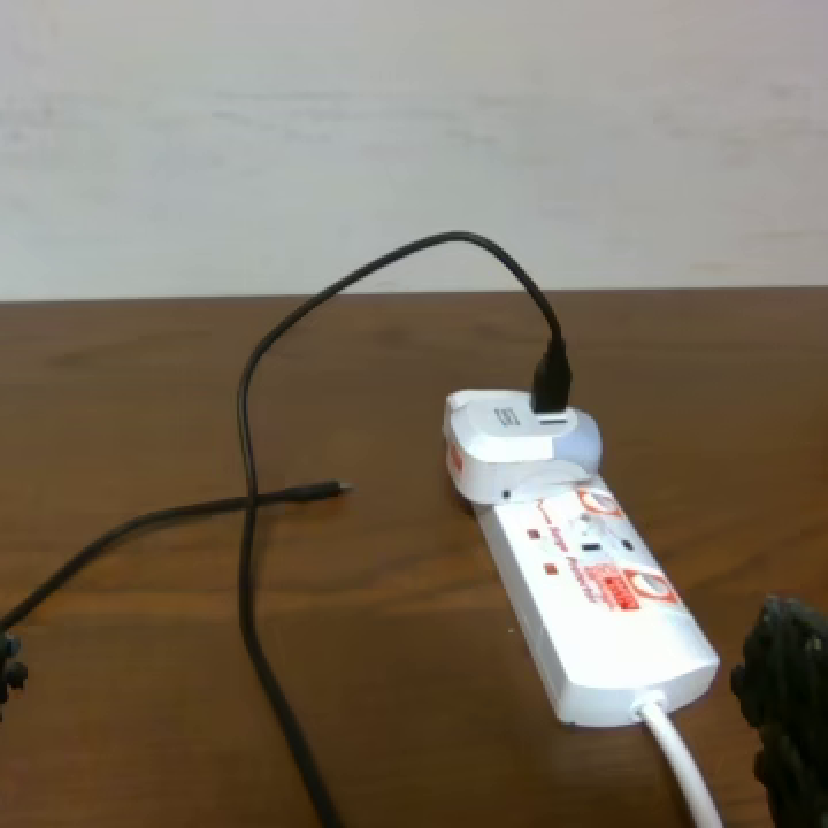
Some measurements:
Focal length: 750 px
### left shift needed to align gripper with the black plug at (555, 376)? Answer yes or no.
no

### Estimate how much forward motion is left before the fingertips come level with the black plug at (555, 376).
10.1 inches

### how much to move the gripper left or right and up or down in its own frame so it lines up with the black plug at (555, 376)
3.7 inches right, then 2.4 inches down

